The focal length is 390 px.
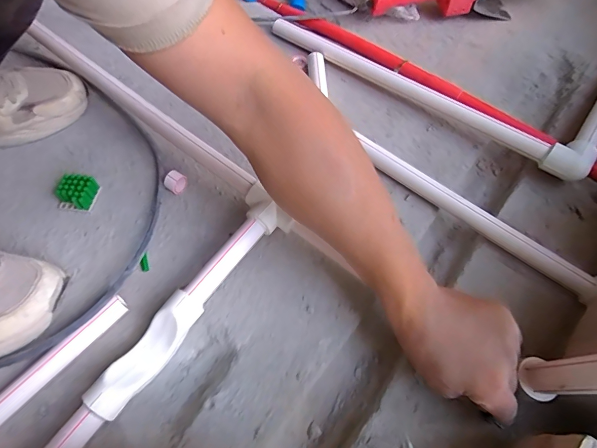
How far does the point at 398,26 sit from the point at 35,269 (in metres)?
0.62

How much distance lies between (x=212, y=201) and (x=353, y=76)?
28.7 cm

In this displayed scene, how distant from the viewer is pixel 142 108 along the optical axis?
0.50 metres

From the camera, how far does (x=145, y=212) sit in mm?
495

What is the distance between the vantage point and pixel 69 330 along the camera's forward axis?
40.3 centimetres

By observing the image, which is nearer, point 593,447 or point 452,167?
point 593,447

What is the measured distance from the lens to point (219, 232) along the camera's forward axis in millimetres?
482

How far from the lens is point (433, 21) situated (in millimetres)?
638

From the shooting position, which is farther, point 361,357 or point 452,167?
point 452,167

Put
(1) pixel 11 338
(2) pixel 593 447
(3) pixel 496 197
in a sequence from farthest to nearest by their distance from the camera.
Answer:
(3) pixel 496 197
(1) pixel 11 338
(2) pixel 593 447

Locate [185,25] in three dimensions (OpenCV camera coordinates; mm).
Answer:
(-72, -127, 239)

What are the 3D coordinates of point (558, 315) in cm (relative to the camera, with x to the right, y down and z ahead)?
(28.6, 10.0, 43.6)

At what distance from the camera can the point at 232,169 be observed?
458mm

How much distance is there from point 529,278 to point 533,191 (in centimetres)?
12.1

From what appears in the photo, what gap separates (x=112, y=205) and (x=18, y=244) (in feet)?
0.38

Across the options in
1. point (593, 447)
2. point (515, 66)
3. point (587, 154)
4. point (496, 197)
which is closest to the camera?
point (593, 447)

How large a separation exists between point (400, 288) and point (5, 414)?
38.0 centimetres

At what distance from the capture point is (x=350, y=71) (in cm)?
57.6

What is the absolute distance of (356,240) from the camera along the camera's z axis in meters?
0.33

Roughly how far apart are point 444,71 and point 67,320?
619 millimetres

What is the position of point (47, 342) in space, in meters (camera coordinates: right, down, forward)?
(-0.255, 0.120, 0.400)

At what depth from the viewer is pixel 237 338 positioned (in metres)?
0.42

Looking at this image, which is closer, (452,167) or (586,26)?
(452,167)
